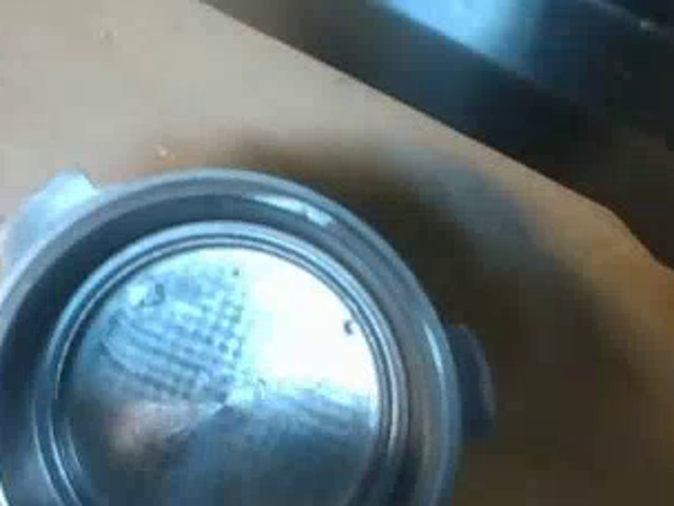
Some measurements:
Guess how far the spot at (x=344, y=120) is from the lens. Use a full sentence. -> The estimated depth of the spot at (x=344, y=120) from the camera is 8in.
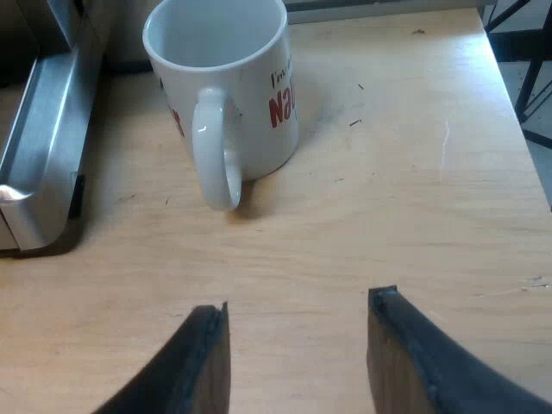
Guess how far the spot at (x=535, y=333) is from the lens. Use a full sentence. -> The estimated depth of the spot at (x=535, y=333) from the camera is 11in.
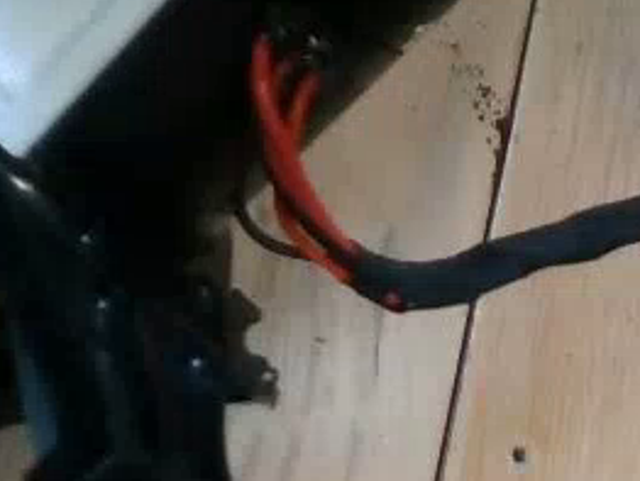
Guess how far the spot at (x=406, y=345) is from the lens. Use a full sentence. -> The estimated depth of the spot at (x=406, y=345) from the camera is 13in.
